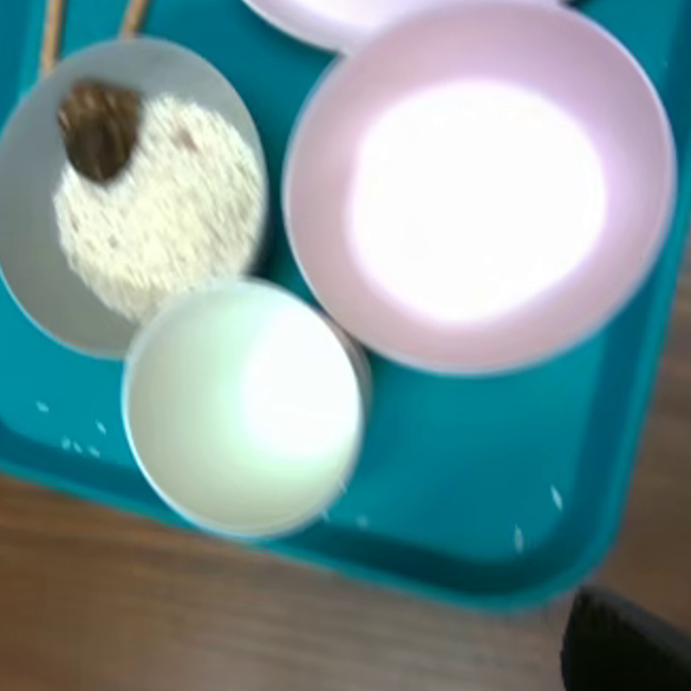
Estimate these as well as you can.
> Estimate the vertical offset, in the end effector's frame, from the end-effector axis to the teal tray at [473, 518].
down 3.7 inches
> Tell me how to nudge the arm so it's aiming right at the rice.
left 1.7 inches and up 0.2 inches
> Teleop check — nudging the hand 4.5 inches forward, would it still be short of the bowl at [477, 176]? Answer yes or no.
yes
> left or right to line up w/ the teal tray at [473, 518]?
right
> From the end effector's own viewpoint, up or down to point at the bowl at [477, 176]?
up
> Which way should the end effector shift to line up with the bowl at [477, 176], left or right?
right
